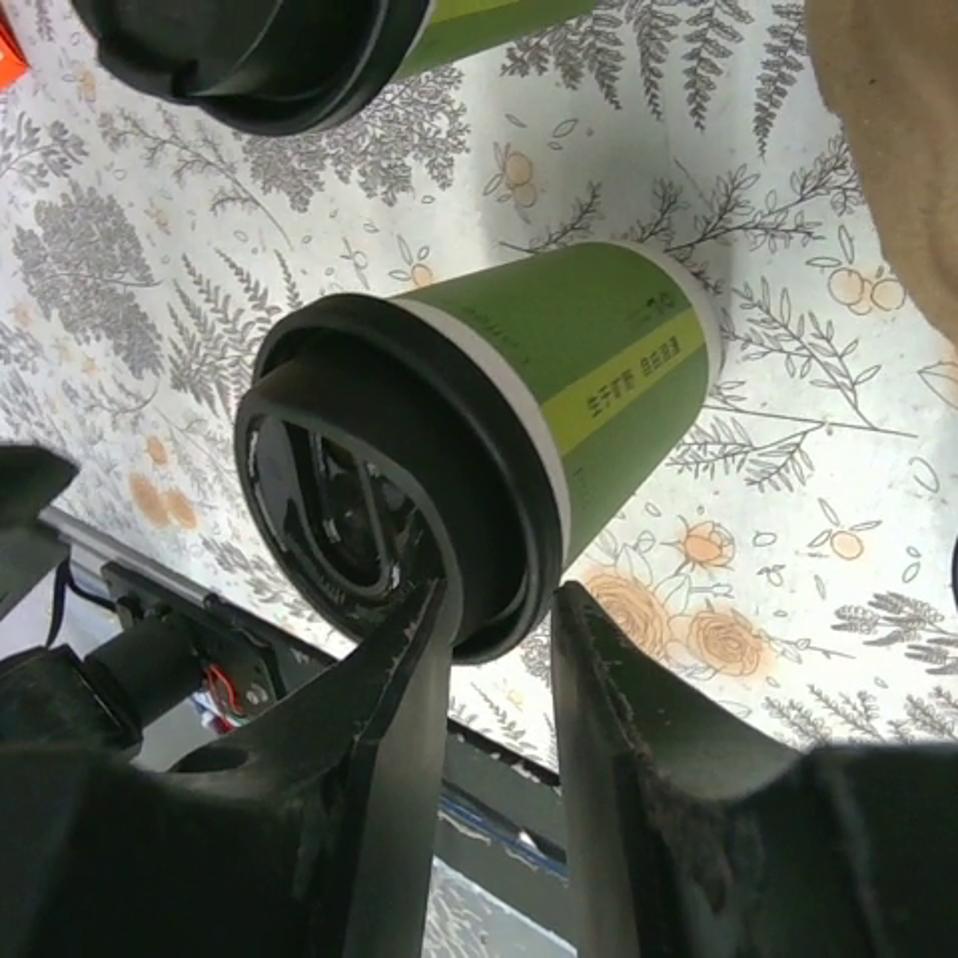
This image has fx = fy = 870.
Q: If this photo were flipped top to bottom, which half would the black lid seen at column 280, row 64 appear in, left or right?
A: Left.
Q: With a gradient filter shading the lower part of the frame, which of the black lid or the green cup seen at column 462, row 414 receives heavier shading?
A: The green cup.
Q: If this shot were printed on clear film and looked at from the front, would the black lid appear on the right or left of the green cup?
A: Left.
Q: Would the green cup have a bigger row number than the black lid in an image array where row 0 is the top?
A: Yes.
